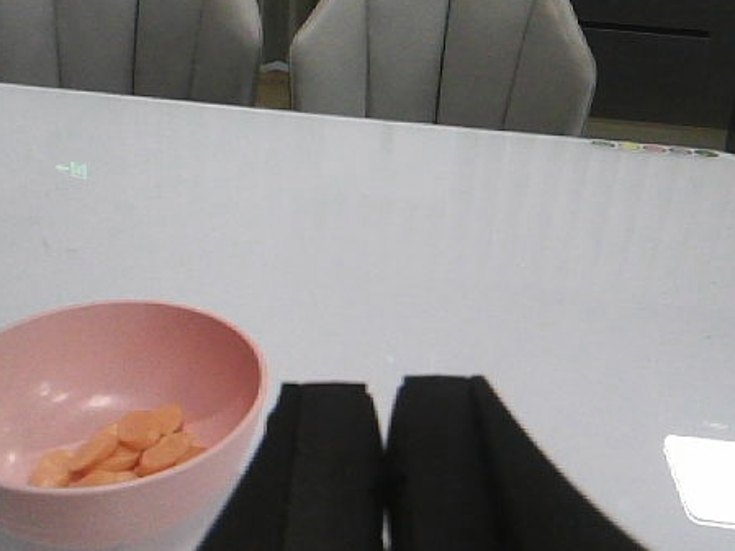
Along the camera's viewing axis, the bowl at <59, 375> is 365 mm out.
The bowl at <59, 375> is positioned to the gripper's left.
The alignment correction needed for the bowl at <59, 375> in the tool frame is 143 mm to the left and 122 mm down.
